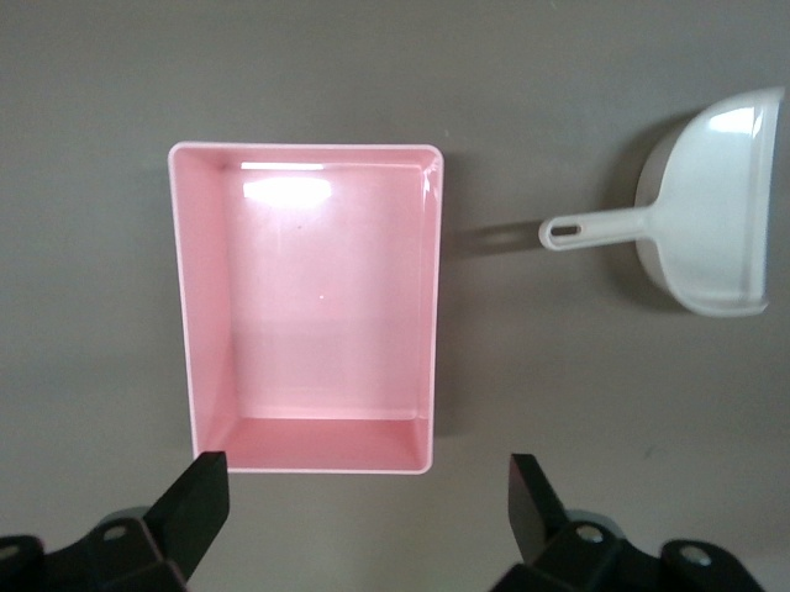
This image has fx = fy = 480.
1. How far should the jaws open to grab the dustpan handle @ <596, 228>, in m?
roughly 0.031 m
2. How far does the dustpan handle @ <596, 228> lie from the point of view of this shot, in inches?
roughly 18.1 in
